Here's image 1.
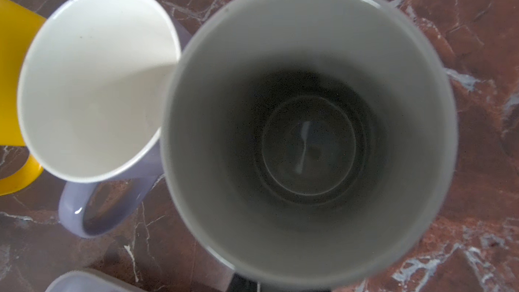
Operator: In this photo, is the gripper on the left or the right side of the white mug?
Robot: right
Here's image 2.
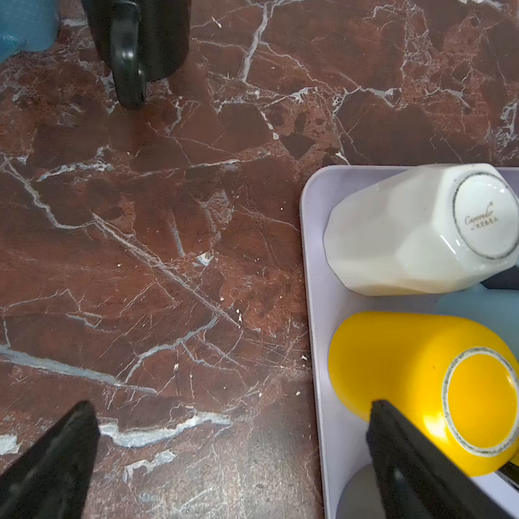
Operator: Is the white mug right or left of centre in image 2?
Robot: right
